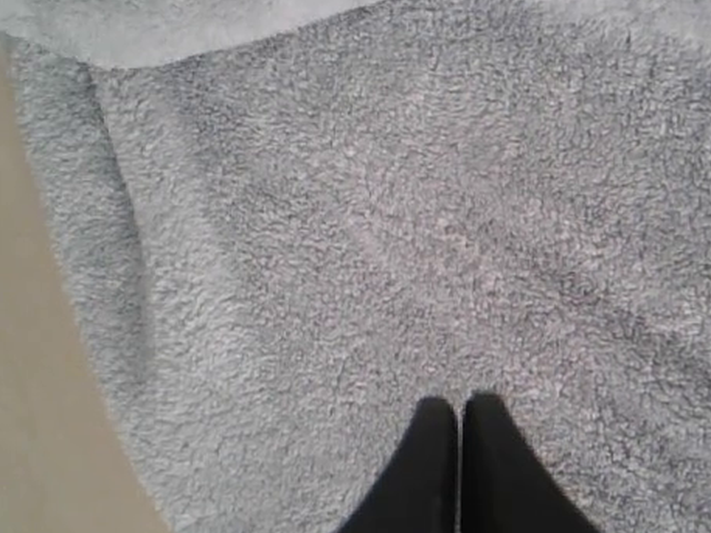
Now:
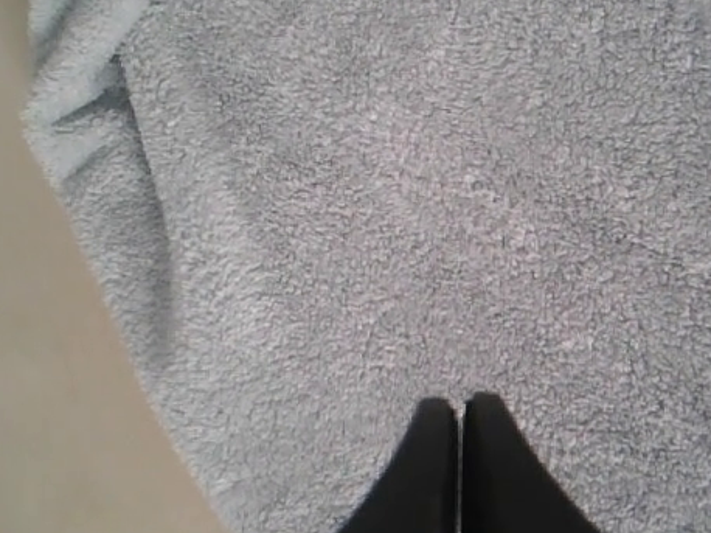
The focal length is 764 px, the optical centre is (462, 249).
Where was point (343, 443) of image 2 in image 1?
[312, 479]
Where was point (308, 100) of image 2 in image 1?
[284, 133]
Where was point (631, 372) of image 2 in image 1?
[598, 418]
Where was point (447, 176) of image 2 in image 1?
[421, 217]
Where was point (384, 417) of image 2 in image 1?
[353, 453]
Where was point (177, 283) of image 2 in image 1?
[149, 312]
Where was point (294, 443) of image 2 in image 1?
[262, 479]
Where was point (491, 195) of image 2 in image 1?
[463, 239]
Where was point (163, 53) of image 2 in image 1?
[141, 74]
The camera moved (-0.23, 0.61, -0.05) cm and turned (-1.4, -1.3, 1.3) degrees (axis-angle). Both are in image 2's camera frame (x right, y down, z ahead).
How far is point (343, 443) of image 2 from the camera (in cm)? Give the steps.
In image 1: (312, 479)
Lens distortion: small
With the camera's turn undone = (312, 479) rotated by (1.4, 1.3, -1.3) degrees = (336, 461)
Disparity in y = 461 - 443 = 18 px
Pixels from centre = 461 - 249 = 212 px
Depth = (focal length * move down - pixels from centre * move ahead) / disparity = (764 * 0.61 - 212 * (-0.05)) / 18 = (466.04 - (-10.6)) / 18 = 476.64 / 18 = 26.5 cm
